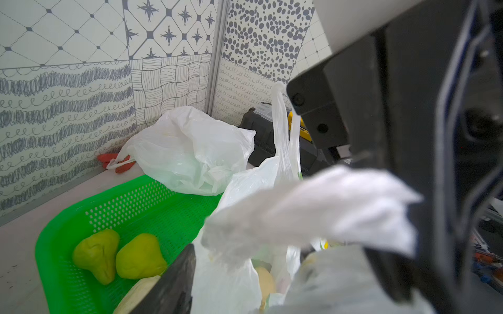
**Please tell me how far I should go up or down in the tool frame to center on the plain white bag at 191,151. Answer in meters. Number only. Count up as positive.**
-0.119

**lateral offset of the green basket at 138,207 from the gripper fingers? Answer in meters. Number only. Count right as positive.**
-0.256

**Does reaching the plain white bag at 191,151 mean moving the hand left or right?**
left

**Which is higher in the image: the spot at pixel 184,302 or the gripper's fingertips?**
the gripper's fingertips

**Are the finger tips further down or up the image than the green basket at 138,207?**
down

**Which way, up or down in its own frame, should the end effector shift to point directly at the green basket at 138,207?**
down

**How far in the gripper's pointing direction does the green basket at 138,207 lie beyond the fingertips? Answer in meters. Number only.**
0.253

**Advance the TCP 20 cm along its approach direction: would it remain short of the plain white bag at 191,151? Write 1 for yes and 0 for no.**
1

